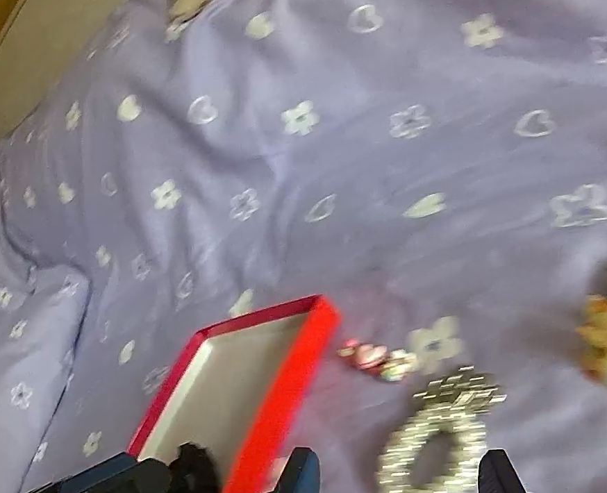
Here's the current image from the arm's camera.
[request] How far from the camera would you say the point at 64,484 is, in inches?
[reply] 7.6 in.
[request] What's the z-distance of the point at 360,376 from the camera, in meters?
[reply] 0.278 m.
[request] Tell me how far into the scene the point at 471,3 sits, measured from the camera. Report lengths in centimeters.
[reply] 40.8 cm.
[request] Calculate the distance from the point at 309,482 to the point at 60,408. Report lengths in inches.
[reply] 30.4 in.
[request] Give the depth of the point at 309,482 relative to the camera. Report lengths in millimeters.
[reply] 98 mm.
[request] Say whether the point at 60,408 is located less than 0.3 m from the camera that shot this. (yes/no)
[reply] No.
